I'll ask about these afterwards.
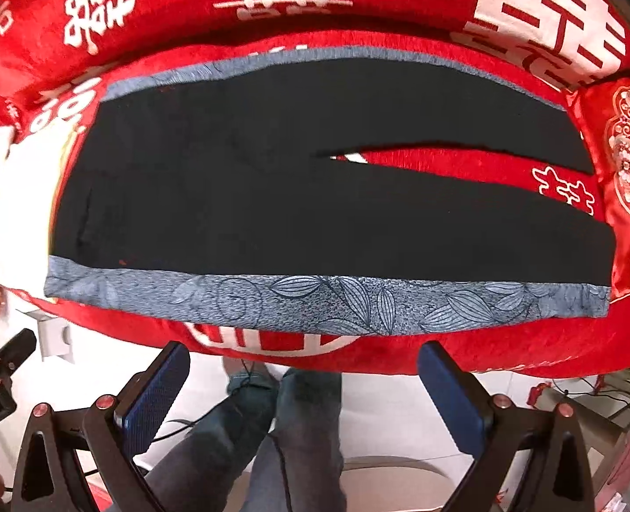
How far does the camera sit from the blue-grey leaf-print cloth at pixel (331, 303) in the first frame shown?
Approximately 25.4 cm.

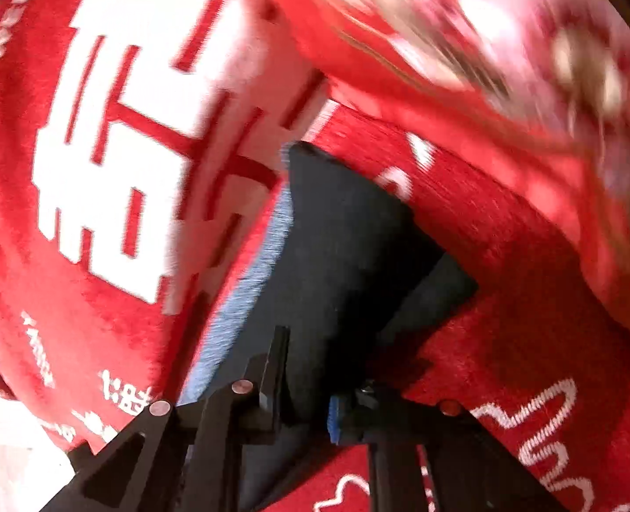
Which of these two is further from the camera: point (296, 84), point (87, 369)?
Point (87, 369).

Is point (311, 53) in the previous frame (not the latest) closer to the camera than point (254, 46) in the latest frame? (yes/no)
No.

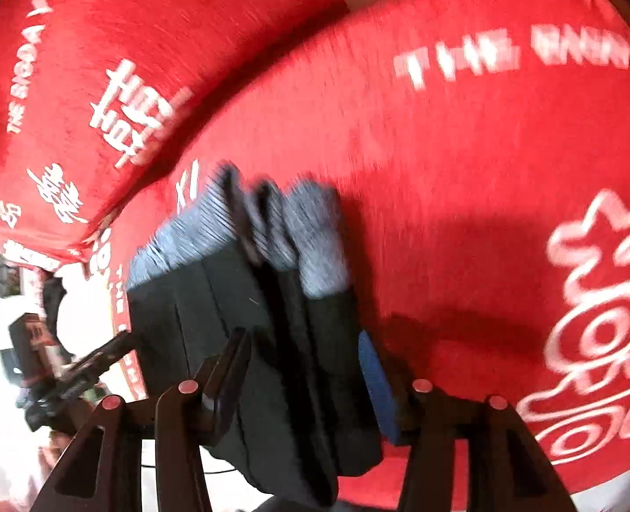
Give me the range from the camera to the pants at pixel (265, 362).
Approximately 12.3 cm.

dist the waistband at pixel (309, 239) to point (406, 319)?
Approximately 7.8 cm.

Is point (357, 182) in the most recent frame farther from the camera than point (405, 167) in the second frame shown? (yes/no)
Yes.

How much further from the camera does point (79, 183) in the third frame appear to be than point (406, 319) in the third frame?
Approximately 20.2 cm.

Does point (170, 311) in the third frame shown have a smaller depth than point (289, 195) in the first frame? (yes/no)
Yes.

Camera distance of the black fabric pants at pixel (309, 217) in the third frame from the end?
Approximately 25.5 cm.

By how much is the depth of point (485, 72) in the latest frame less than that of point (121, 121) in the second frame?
3.4 cm.

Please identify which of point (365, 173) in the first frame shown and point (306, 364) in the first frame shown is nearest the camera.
Point (365, 173) in the first frame shown.

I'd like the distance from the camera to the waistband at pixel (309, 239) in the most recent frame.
Approximately 12.5 cm.

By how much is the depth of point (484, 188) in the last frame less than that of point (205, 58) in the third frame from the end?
19.9 cm.

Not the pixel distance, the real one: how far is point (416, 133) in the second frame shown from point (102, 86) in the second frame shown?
Approximately 23.7 cm.

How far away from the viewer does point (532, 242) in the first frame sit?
Approximately 23.8 cm.

